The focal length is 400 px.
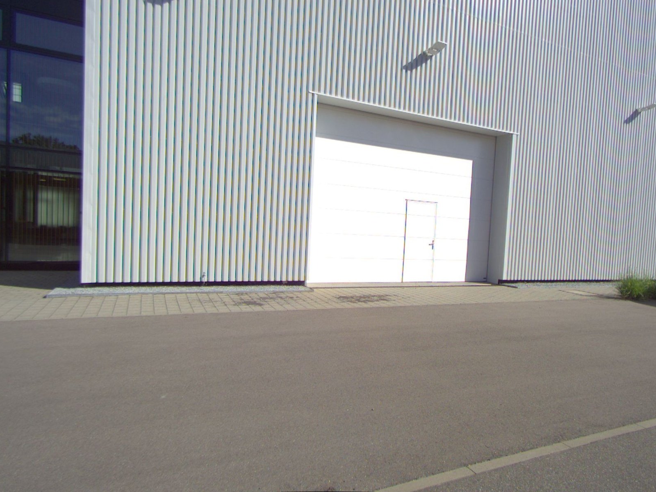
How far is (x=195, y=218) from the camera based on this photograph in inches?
333

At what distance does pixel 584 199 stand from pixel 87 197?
14579mm

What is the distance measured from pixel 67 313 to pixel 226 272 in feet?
11.2

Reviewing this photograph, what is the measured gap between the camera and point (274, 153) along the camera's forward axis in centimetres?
907

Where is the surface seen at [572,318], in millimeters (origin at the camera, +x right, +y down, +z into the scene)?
(4666, 1332, 7700)

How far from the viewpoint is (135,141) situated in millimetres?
7853

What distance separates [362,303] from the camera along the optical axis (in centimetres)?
778

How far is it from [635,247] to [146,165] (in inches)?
661

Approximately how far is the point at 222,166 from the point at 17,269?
19.1 feet

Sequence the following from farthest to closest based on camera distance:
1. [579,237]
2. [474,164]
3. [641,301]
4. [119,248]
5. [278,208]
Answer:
[579,237]
[474,164]
[641,301]
[278,208]
[119,248]

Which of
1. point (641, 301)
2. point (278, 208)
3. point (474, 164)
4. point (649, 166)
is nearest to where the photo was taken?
point (278, 208)

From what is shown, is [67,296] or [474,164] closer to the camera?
[67,296]

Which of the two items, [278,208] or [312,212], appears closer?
[278,208]

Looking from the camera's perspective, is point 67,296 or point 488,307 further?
point 488,307

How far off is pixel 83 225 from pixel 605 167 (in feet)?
52.2

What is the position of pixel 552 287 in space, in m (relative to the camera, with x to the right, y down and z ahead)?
(6.47, 1.15, 11.63)

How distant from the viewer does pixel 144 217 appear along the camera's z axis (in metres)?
8.06

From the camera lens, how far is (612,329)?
7.03 m

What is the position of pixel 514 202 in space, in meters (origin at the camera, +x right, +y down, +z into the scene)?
(5.67, -1.28, 12.31)

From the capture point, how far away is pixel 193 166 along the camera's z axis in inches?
332

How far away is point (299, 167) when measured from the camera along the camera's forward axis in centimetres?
939

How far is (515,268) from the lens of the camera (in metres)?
12.5

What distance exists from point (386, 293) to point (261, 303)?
121 inches
